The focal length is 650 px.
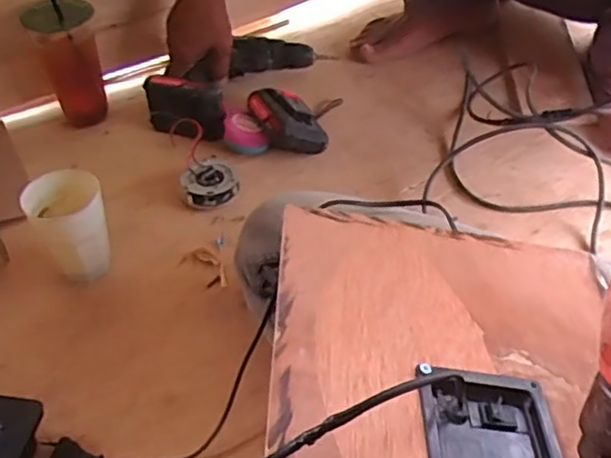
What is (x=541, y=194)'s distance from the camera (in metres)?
0.781

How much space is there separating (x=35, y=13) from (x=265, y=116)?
11.76 inches

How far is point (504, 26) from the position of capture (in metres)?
1.010

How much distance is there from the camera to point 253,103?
834mm

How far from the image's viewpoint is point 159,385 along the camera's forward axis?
24.06 inches

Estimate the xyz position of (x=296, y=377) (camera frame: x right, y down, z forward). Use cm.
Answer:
(-0.5, 8.3, 36.0)

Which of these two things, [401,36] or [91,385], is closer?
[91,385]

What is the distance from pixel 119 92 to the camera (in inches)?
38.25

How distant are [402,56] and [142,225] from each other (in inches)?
18.63

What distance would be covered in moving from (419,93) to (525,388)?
62.9 cm

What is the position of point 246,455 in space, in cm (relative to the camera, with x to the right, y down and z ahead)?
(-5.0, 19.3, 55.1)

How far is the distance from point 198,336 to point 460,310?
12.02 inches

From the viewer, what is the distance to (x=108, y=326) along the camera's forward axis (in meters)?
0.661

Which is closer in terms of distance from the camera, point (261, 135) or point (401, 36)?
point (261, 135)

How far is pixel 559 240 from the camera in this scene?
0.725 metres

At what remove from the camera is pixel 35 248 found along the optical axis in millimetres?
711

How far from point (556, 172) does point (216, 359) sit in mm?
481

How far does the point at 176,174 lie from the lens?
81.3cm

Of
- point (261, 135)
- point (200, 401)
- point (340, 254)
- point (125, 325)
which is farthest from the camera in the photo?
point (261, 135)

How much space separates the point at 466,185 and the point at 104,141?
0.470m

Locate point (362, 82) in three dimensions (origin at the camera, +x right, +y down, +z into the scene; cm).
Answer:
(8.4, -21.8, 95.6)

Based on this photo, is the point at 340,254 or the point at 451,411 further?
the point at 340,254

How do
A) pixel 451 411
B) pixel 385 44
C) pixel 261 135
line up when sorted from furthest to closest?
pixel 385 44, pixel 261 135, pixel 451 411
